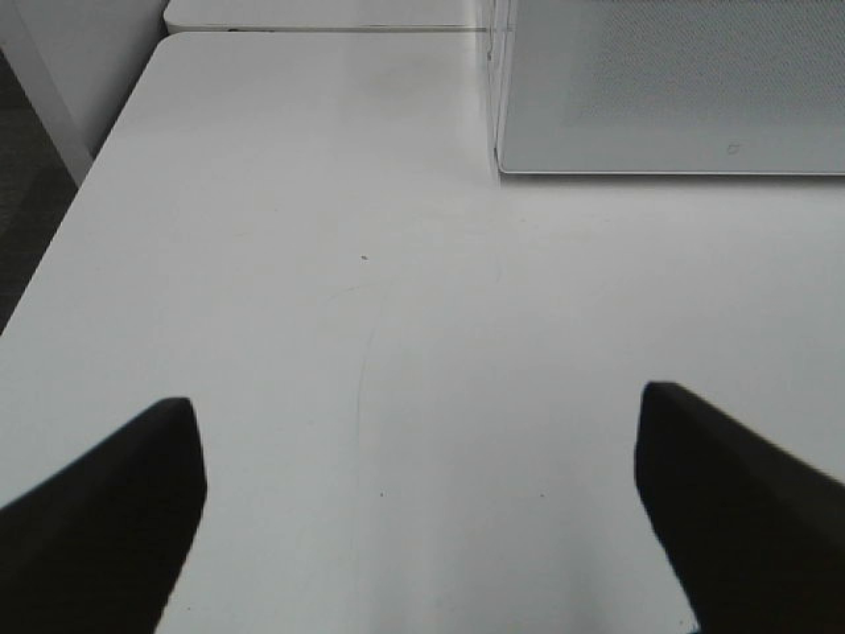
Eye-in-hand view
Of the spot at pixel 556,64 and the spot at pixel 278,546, the spot at pixel 556,64 is higher.
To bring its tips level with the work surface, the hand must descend 24.5 cm.
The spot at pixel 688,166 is 2.3 cm above the work surface.
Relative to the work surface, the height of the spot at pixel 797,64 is 11.2 cm.
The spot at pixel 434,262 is 0.0 cm above the work surface.
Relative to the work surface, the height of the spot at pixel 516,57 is 11.9 cm.
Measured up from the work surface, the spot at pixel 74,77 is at 4.9 cm.
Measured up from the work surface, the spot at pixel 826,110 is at 7.5 cm.
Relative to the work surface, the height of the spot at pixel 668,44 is 12.8 cm.
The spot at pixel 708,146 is 4.2 cm above the work surface.
